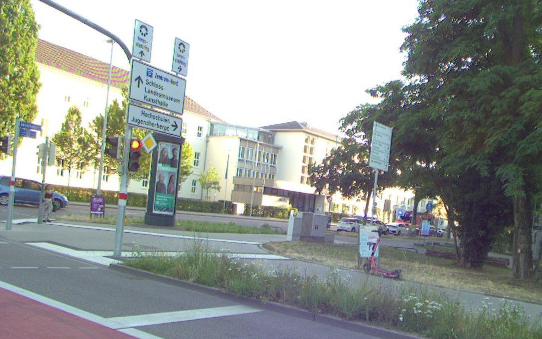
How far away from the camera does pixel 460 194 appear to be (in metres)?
19.5

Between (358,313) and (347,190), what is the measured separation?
97.9ft

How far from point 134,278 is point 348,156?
2685cm

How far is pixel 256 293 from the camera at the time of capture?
28.6 feet

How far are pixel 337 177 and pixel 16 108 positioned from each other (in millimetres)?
26120

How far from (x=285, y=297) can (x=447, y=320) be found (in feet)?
9.12

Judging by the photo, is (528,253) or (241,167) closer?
(528,253)

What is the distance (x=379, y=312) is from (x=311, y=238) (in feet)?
52.2

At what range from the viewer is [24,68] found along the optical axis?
132 ft

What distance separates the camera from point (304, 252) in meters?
16.5

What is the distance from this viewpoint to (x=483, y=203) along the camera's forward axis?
19.0m

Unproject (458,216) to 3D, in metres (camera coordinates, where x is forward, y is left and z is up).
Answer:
(20.79, -8.21, -1.96)

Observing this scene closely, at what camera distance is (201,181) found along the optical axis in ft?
203

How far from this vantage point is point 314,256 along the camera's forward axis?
1567cm

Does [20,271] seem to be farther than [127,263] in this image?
No

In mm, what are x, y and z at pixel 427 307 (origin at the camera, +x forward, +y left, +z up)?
(7221, -2427, -2046)

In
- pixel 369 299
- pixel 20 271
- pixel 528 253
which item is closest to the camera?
pixel 369 299

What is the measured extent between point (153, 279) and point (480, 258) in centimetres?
1494

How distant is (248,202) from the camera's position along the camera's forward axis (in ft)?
217

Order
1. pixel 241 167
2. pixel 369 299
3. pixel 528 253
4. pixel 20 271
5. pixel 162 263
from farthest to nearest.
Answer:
pixel 241 167 → pixel 528 253 → pixel 162 263 → pixel 20 271 → pixel 369 299

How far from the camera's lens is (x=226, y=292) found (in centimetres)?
899

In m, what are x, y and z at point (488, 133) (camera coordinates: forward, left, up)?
(14.35, -6.50, 1.01)

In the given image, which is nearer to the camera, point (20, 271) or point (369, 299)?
point (369, 299)
